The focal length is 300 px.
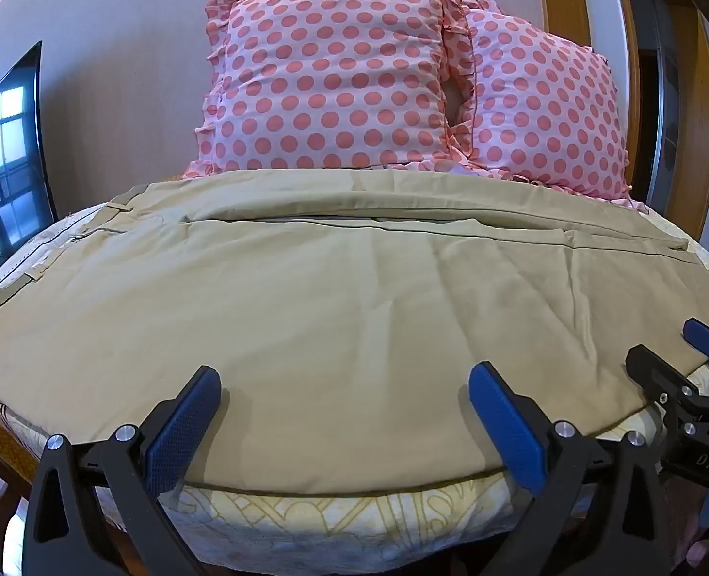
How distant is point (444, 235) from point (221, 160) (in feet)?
1.39

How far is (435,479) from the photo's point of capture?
75 millimetres

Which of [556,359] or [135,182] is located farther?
[135,182]

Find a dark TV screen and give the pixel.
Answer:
(2, 161)

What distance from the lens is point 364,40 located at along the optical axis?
36.9cm

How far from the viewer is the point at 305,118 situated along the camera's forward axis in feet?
1.33

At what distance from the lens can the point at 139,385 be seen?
0.316 feet

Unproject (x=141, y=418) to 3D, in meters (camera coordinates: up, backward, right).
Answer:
(-0.050, -0.084, -0.081)

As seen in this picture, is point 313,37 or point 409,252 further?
point 313,37

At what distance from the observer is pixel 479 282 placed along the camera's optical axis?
159 mm

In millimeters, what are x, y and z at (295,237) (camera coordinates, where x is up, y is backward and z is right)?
(36, -207, -42)

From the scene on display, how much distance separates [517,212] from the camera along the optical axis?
0.26 m

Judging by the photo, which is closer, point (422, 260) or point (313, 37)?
point (422, 260)

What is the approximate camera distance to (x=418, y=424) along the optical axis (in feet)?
0.30

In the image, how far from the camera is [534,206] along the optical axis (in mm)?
293

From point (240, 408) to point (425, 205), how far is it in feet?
0.71

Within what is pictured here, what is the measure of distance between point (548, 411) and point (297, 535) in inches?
3.80

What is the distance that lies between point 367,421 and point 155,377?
8.9 centimetres
